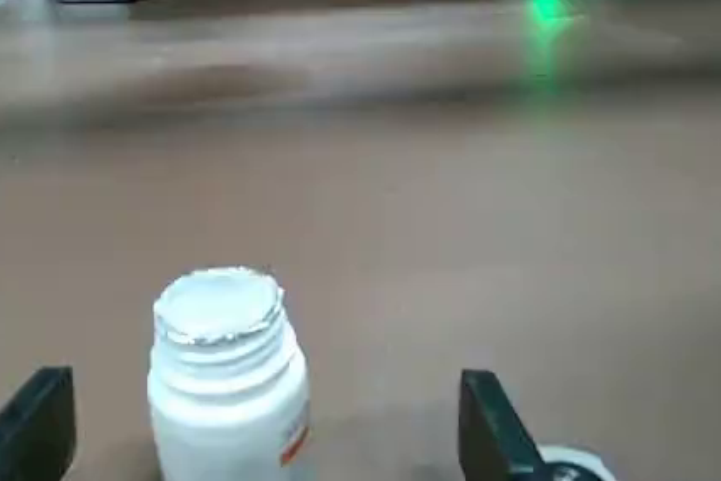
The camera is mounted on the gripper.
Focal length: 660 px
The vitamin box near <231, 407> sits 29 mm from the gripper's fingertips.
